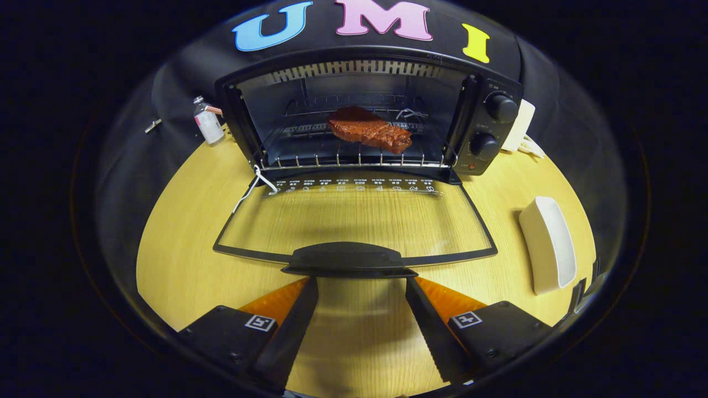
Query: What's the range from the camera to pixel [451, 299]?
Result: 9.2 centimeters.
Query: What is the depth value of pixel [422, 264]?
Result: 14.7 centimeters.
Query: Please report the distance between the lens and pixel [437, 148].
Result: 20.4 centimeters.
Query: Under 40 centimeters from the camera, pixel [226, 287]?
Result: Yes.
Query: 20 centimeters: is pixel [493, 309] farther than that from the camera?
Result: No.
